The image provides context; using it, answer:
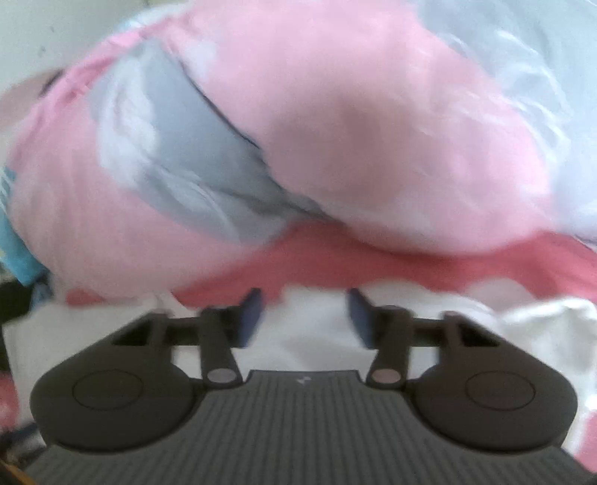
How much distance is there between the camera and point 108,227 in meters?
0.196

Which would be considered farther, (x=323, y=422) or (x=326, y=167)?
(x=326, y=167)

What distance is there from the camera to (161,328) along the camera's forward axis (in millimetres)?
68

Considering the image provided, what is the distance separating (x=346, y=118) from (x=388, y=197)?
0.045 meters

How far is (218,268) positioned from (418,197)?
18.3 cm

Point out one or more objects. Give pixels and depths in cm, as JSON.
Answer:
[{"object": "white garment", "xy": [522, 324], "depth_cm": 15.0}, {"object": "coral cover", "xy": [373, 261], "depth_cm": 23.7}]

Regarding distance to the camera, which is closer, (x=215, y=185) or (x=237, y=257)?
(x=215, y=185)

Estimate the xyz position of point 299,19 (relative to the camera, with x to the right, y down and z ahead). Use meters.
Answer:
(-0.002, -0.105, 0.110)

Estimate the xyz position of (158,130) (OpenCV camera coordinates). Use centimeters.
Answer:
(-9.8, -6.8, 16.2)

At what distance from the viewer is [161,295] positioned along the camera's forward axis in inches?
9.39

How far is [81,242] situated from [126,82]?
0.153 metres

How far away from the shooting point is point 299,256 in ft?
0.840

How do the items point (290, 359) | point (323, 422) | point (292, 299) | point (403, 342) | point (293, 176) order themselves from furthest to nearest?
point (292, 299) → point (290, 359) → point (293, 176) → point (403, 342) → point (323, 422)

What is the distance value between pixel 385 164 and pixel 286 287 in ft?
0.480

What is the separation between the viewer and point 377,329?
8.1 centimetres

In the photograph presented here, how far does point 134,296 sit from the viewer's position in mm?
232

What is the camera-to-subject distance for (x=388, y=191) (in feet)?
0.437

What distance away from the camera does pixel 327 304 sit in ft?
0.707
